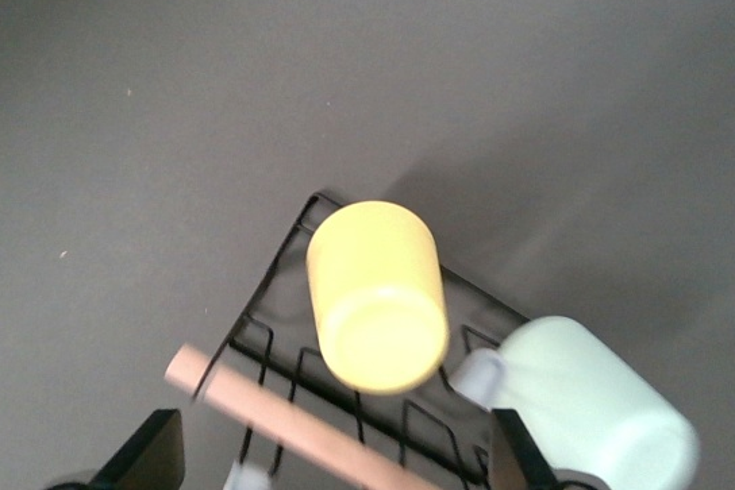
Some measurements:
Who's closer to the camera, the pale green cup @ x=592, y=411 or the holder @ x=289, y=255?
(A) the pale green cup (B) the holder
(A) the pale green cup
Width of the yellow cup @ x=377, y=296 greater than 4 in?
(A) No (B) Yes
(A) No
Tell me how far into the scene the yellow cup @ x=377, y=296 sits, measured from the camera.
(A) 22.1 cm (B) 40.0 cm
(A) 22.1 cm
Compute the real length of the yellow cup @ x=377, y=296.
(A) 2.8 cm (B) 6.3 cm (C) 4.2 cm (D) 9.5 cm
(D) 9.5 cm
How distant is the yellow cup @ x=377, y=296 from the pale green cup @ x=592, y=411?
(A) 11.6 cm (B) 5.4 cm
(A) 11.6 cm
